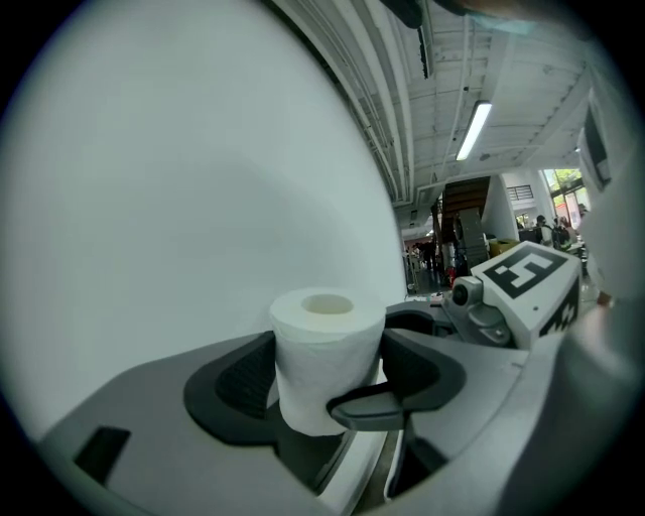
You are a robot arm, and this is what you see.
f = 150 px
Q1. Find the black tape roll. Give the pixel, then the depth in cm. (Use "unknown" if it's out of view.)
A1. unknown

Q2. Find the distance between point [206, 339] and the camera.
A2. 11.8 centimeters

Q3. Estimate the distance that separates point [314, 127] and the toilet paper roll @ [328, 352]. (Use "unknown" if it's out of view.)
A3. 59.3 centimeters

